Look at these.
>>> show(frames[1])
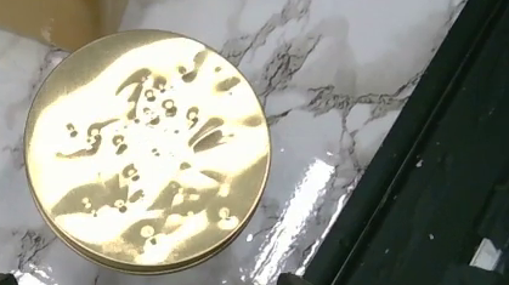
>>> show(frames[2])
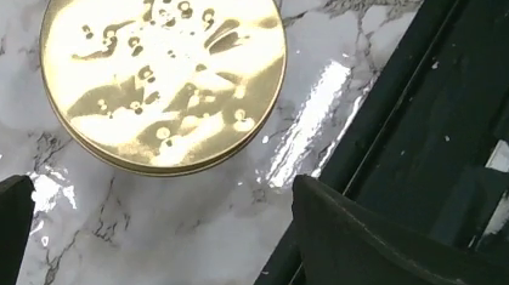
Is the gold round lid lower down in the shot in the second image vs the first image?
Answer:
no
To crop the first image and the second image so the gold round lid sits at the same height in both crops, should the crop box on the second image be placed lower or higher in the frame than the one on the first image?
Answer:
higher
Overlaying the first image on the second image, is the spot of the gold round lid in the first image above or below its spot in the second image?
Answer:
below
